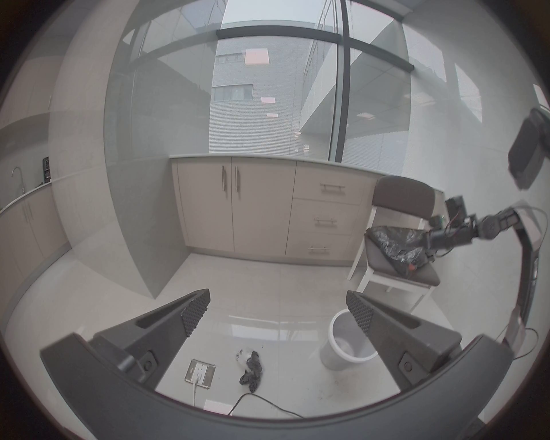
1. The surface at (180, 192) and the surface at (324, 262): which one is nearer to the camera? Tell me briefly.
The surface at (180, 192) is the nearer one.
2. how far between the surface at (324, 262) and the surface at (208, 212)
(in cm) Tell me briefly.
I'd say 97.2 cm.
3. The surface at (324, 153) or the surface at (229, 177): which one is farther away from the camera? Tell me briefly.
The surface at (324, 153) is farther.
